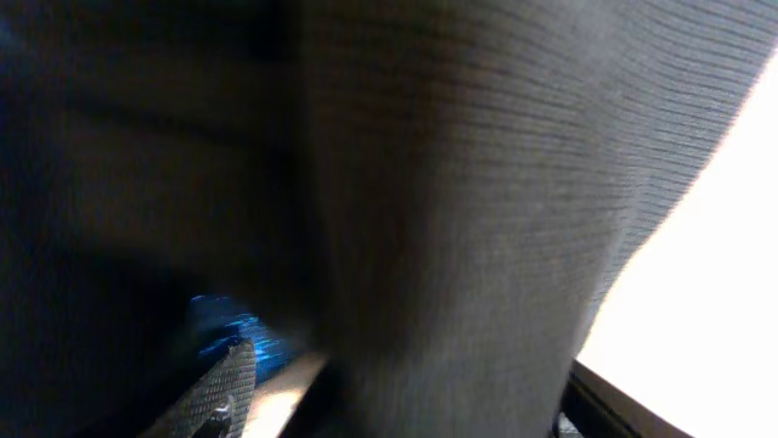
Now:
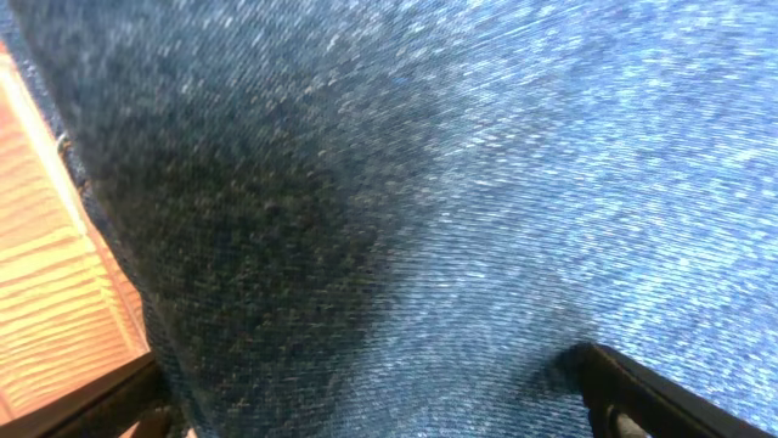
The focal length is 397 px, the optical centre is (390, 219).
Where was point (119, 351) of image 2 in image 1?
out of view
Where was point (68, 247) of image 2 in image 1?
out of view
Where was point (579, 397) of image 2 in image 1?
moved
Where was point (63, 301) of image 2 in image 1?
out of view
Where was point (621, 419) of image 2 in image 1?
on the gripper
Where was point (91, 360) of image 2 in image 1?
out of view
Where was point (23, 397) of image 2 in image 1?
out of view
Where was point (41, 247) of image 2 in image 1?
out of view
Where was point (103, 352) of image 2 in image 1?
out of view
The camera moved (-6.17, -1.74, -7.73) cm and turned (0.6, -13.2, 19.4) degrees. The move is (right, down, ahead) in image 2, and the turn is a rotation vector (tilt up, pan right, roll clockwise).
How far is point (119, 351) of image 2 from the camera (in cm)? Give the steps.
In image 1: out of view, so can't triangulate
Depth ≈ 19.5 cm
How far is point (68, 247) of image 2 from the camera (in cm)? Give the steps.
In image 1: out of view, so can't triangulate
Depth ≈ 18.4 cm
